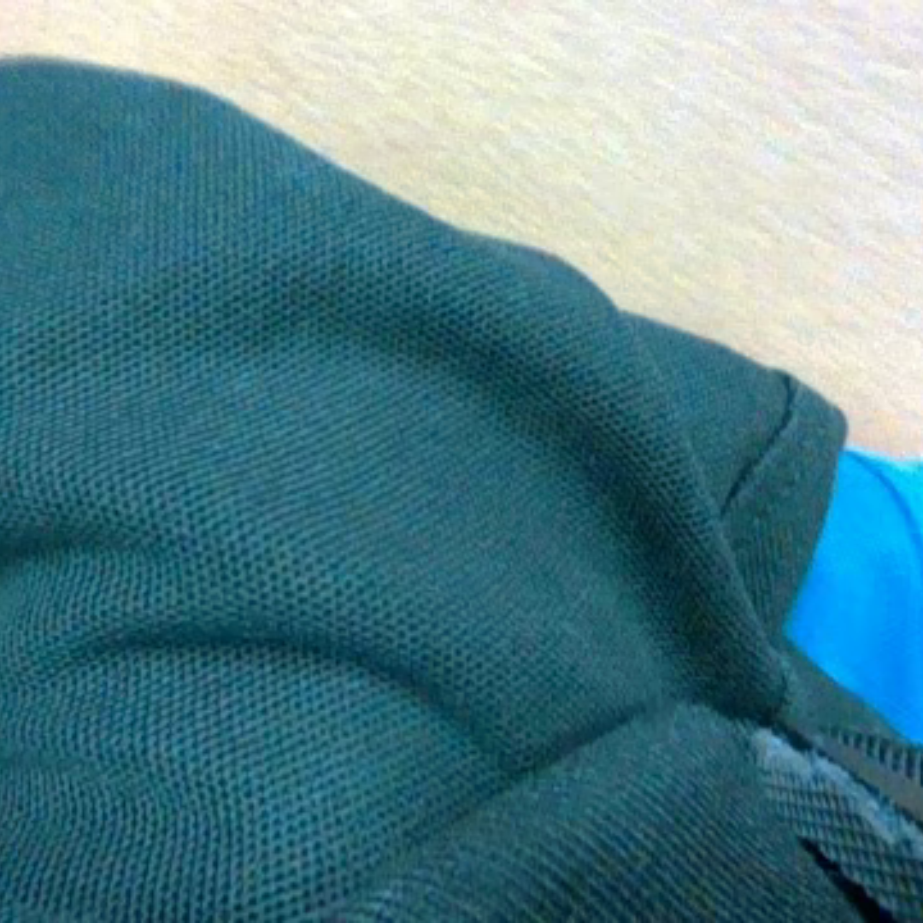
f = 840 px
tool-frame move to the dark fabric at 155,462 - 17 mm left; 38 mm up; 1 mm back
